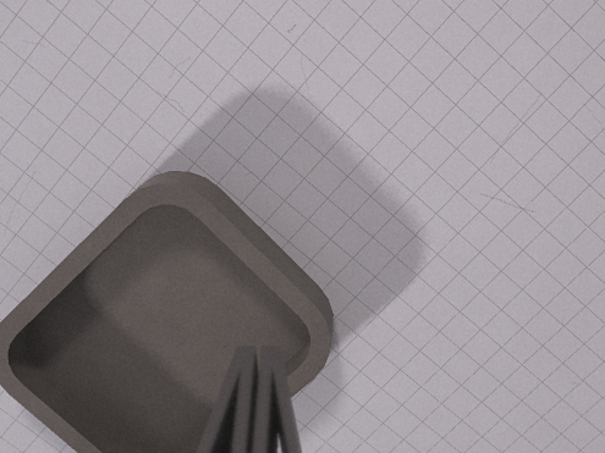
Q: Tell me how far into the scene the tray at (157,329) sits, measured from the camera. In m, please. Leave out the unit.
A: 0.344
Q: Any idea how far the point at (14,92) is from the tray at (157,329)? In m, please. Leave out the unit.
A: 0.109
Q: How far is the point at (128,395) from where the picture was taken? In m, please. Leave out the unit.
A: 0.354
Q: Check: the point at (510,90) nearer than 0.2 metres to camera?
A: no
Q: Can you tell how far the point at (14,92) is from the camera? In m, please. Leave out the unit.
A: 0.322
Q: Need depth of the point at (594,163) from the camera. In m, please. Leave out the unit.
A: 0.310
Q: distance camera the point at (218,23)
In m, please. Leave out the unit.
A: 0.307
